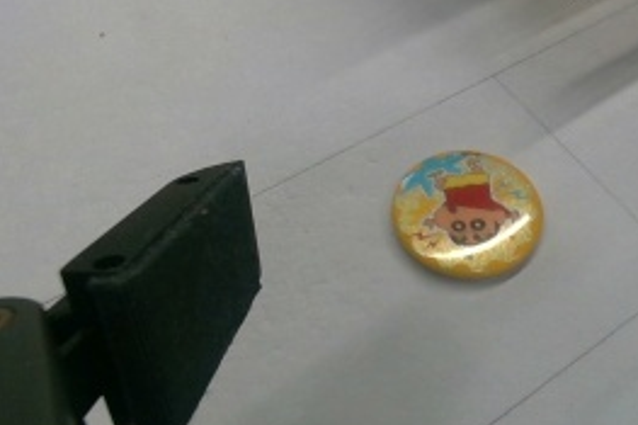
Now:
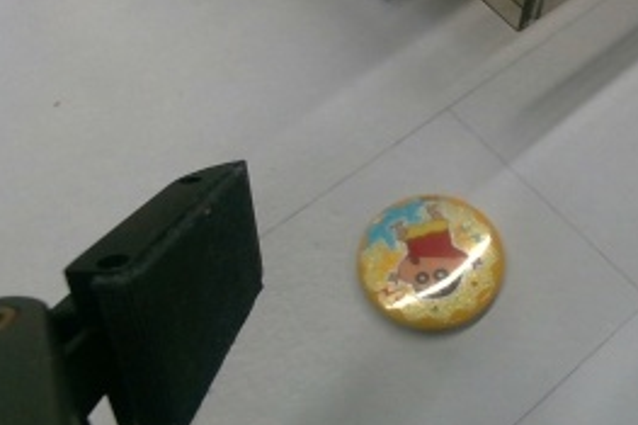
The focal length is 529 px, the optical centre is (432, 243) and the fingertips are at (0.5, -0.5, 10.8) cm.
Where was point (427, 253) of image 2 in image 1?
[465, 203]
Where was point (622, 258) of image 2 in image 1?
out of view
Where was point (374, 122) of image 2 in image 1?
[419, 81]
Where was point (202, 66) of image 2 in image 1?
[250, 15]
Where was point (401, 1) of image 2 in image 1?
out of view
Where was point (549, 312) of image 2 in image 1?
[586, 275]
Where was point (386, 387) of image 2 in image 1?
[412, 332]
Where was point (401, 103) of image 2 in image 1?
[447, 66]
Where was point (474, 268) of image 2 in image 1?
[512, 222]
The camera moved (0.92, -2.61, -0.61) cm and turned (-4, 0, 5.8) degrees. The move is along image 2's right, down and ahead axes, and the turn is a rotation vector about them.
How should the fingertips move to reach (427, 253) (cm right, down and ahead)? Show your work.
Match in image 1: (465, 203)
Lens distortion: small
Without the rotation = (465, 203) rotated by (4, 0, -5.8) degrees = (459, 162)
Shift in y = 162 - 253 = -91 px
Pixels from centre = 162 - 243 = -81 px
Depth = (focal length * move down - pixels from centre * move ahead) / shift = (529 * (-2.61) - (-81) * (-0.61)) / (-91) = (-1380.69 - 49.41) / (-91) = -1430.1 / (-91) = 15.7 cm
Right of the camera = (x - centre x) * depth / focal length = (427 - 432) * 15.7 / 529 = -0.1 cm
Down from the camera = (y - centre y) * depth / focal length = (253 - 243) * 15.7 / 529 = 0.3 cm
From the fingertips = (right, down, depth) - fingertips = (-0.1, 0.3, 15.7) - (0.5, -0.5, 10.8) = (-0.6, 0.8, 4.9) cm
Between the fingers? no
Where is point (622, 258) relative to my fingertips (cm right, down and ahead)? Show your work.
Match in image 1: out of view, so can't triangulate
Estimated depth ~ 16.1 cm
Right of the camera = (x - centre x) * depth / focal length = (622 - 432) * 16.1 / 529 = 5.8 cm
Down from the camera = (y - centre y) * depth / focal length = (258 - 243) * 16.1 / 529 = 0.5 cm
From the fingertips = (right, down, depth) - fingertips = (5.8, 0.5, 16.1) - (0.5, -0.5, 10.8) = (5.3, 1.0, 5.3) cm
Between the fingers? no
